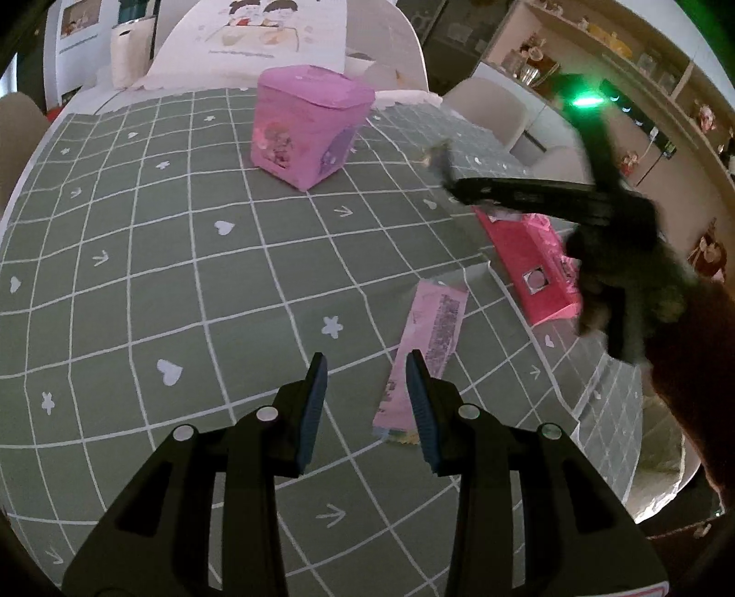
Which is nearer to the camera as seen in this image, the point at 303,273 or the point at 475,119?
the point at 303,273

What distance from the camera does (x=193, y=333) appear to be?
13.6cm

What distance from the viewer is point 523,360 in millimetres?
211

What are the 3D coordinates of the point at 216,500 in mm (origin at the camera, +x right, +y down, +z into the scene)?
(-73, 102, 96)

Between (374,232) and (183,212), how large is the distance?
0.15m

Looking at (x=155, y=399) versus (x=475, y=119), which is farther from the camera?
(x=475, y=119)

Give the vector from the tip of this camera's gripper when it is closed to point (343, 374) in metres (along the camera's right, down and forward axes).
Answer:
(-0.012, 0.011, 0.026)

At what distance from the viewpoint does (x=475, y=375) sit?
186 mm

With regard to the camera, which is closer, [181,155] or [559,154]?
[181,155]

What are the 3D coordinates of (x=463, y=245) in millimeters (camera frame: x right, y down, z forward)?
(96, -47, 260)

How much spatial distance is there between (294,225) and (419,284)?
0.342 ft

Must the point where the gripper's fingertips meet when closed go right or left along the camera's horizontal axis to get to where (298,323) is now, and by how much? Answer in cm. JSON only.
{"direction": "left", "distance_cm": 3.9}

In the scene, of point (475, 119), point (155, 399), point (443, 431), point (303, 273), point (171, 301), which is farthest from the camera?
point (475, 119)

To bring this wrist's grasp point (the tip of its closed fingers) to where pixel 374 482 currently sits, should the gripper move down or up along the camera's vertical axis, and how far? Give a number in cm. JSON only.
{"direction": "down", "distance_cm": 6.7}

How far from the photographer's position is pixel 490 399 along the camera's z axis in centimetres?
17.9

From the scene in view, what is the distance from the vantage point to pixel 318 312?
172mm

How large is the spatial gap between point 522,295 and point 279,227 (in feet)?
0.75

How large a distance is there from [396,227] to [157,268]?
19.0 cm

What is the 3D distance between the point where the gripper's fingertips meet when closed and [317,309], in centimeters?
5.7

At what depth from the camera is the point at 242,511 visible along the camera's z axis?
4.2cm

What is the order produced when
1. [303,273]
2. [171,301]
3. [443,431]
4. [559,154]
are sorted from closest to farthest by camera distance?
1. [443,431]
2. [171,301]
3. [303,273]
4. [559,154]

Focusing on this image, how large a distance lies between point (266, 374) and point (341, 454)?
59 mm

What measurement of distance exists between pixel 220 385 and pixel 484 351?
0.18 meters

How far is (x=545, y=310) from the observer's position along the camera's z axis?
231mm

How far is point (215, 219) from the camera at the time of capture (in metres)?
0.18

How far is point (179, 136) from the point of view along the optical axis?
21.5 centimetres

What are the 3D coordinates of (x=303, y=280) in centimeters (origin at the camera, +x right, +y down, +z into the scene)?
(-3.9, -0.9, 18.0)
